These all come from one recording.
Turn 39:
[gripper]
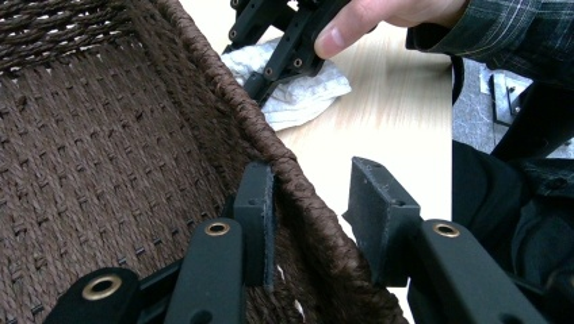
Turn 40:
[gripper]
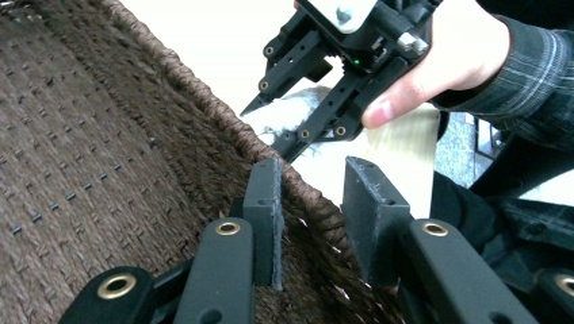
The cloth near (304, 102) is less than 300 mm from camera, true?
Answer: Yep
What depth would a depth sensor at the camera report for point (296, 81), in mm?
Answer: 198 mm
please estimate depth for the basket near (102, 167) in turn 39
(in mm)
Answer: 207 mm
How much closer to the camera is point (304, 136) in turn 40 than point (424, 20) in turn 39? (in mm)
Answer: 34 mm
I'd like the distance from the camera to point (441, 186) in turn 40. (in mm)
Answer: 388 mm
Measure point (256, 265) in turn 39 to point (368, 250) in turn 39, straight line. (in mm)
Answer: 32 mm
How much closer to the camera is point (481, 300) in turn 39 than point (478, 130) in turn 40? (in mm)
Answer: 1303 mm
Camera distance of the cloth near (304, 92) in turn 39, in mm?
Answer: 234 mm
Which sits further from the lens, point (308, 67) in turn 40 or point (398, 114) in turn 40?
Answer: Point (308, 67) in turn 40
